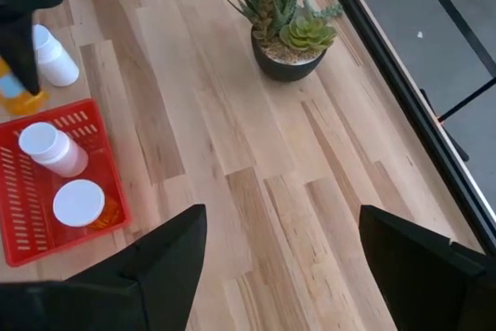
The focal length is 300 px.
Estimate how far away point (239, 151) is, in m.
0.39
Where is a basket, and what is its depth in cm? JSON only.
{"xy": [35, 236], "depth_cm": 31.4}
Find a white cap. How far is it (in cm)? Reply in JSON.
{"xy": [79, 201], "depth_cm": 28.7}
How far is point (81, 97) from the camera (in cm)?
39.8
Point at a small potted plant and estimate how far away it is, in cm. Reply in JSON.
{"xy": [293, 34], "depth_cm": 37.0}
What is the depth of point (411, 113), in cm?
42.5
